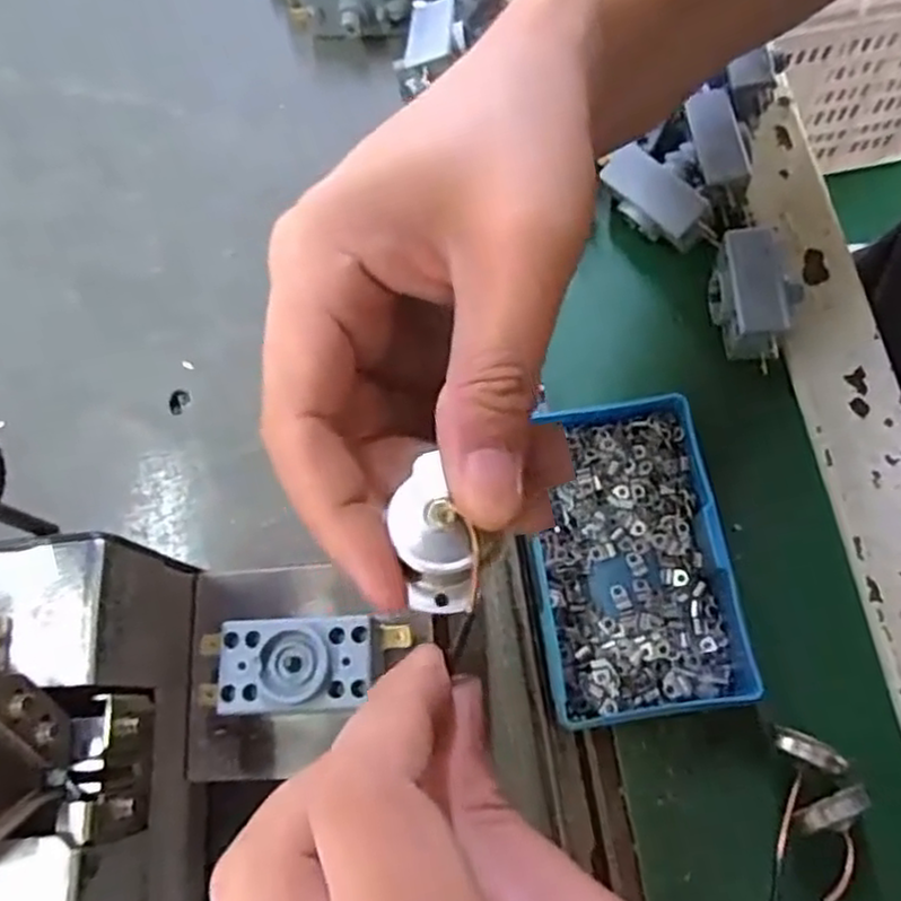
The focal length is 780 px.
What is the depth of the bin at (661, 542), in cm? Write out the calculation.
Edge pixels: (617, 403), (667, 716)
Physical size: about 11.9 cm
Apparent size = sqrt((667 - 617)^2 + (716 - 403)^2) = 317 px
Distance = focal length * physical size / apparent size = 780 * 11.9 / 317 = 29.3 cm
